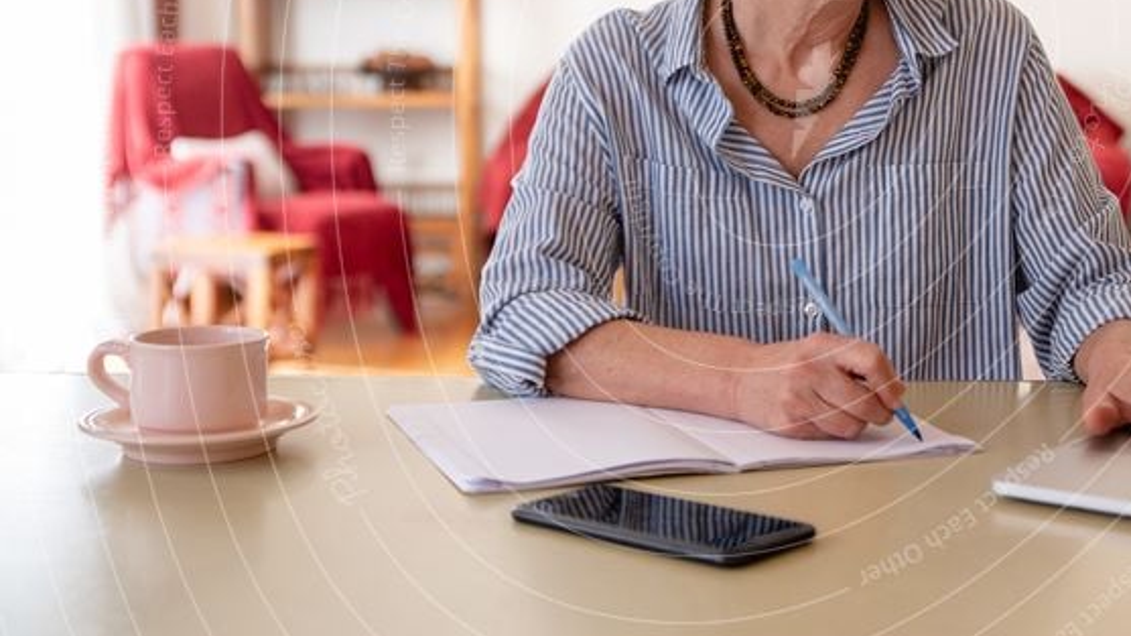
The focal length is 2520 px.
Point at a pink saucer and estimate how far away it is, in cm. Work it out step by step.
Pixel: (195, 443)
Edge pixels: (80, 429), (315, 415)
Apparent size = √((315 − 80)² + (429 − 415)²) = 235 px
Actual size ≈ 14.3 cm
Distance from the camera = focal length × actual size / apparent size = 2520 × 14.3 / 235 = 153.3 cm
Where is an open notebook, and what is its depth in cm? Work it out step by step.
Pixel: (622, 443)
Edge pixels: (390, 415), (971, 448)
Apparent size = √((971 − 390)² + (448 − 415)²) = 582 px
Actual size ≈ 36.2 cm
Distance from the camera = focal length × actual size / apparent size = 2520 × 36.2 / 582 = 156.7 cm
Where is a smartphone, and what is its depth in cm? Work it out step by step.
Pixel: (667, 525)
Edge pixels: (518, 506), (809, 541)
Apparent size = √((809 − 518)² + (541 − 506)²) = 293 px
Actual size ≈ 16.0 cm
Distance from the camera = focal length × actual size / apparent size = 2520 × 16.0 / 293 = 137.6 cm
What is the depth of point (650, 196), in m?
1.989
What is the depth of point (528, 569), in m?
1.335
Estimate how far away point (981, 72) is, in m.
2.057
